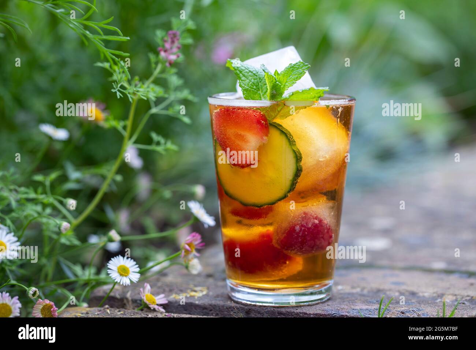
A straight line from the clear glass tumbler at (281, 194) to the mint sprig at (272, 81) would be 6.4 centimeters long.
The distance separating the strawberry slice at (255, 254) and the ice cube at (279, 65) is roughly 11.5 centimeters.
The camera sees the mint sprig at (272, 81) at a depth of 43.0 centimeters.
